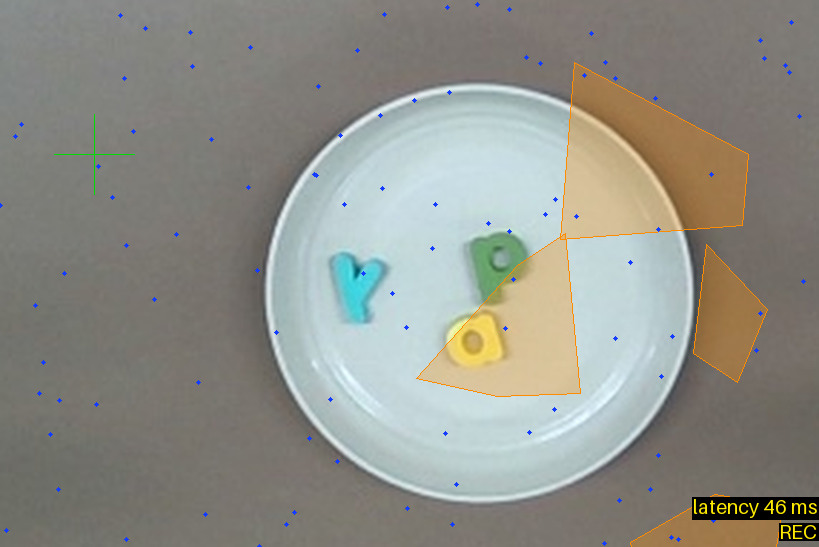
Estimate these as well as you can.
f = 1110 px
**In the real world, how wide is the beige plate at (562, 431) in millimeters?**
~199 mm

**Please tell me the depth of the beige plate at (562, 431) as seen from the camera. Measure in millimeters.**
~535 mm

